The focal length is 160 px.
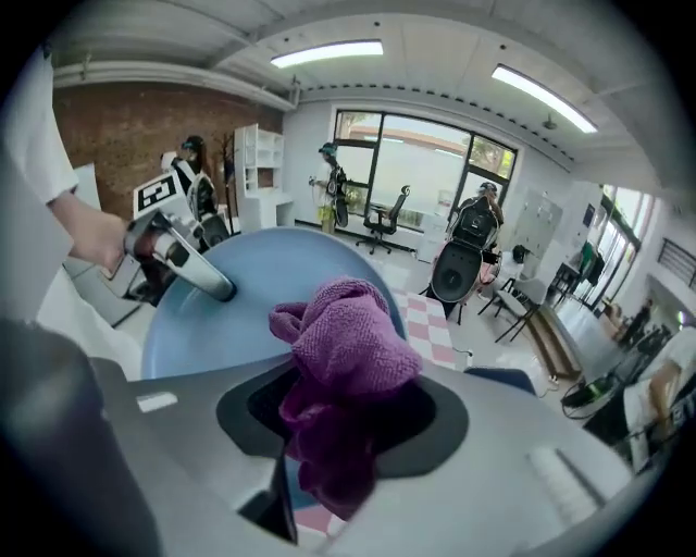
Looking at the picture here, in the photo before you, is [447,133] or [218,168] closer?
[218,168]

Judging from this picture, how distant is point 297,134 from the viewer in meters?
2.871

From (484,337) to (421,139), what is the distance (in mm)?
3502

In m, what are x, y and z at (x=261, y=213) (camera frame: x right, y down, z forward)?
(-1.396, -1.027, 2.563)

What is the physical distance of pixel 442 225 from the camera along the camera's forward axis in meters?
2.586

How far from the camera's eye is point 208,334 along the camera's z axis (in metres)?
0.133

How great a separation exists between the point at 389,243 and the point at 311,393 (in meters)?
3.467

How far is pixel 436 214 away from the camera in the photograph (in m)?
2.579

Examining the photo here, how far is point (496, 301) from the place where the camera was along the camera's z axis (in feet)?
6.967

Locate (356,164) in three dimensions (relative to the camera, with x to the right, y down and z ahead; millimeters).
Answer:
(274, -2316, 3126)

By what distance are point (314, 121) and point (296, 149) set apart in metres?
0.723

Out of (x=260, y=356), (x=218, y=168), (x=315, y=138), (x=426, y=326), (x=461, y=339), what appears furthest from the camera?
(x=315, y=138)

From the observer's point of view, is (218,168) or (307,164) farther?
(307,164)

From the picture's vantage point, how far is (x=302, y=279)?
164mm

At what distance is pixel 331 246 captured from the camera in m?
0.163

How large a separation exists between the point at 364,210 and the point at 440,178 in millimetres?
1725

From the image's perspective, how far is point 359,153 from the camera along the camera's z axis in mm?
2996
